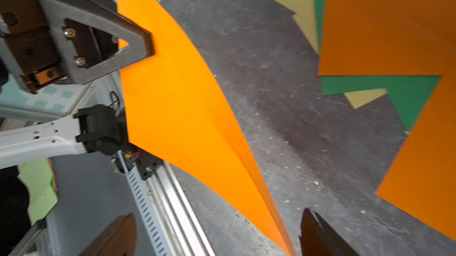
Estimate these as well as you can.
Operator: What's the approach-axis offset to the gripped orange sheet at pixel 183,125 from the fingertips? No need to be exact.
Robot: Roughly 0.09 m.
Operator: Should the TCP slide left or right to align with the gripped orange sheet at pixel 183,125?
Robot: Left.
